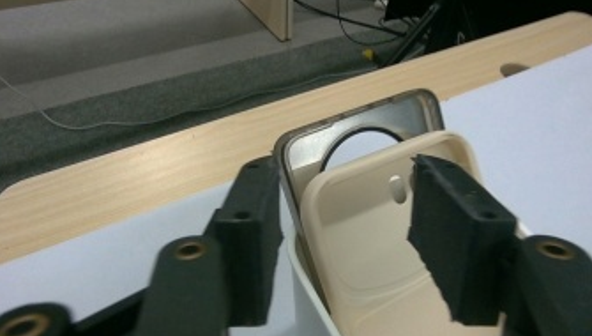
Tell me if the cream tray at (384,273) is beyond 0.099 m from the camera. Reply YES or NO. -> YES
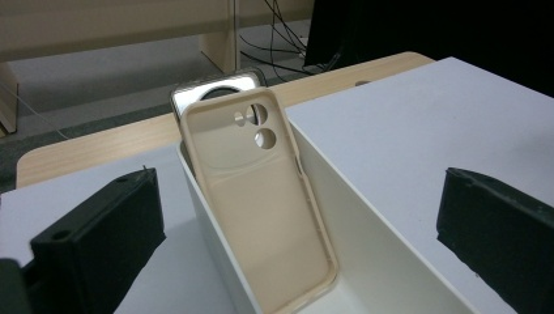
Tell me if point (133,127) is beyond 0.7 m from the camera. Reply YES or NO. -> NO
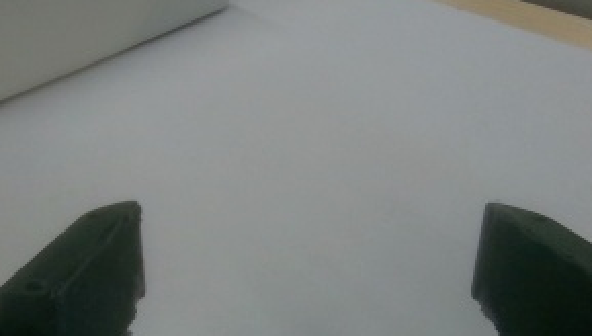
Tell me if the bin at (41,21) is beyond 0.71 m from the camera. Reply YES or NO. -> NO
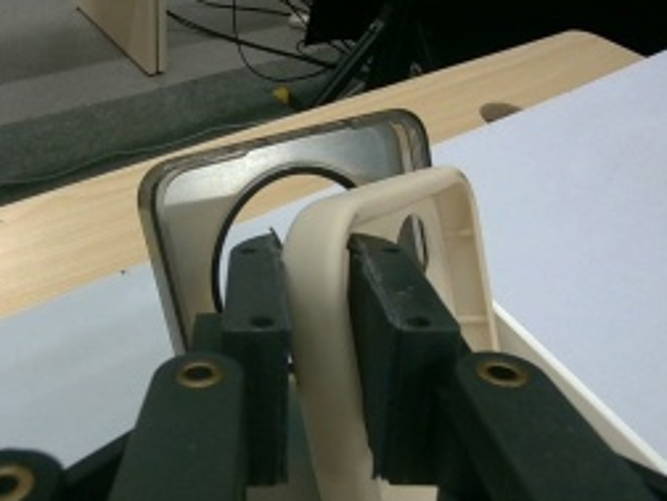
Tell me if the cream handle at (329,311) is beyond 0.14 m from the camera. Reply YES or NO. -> NO
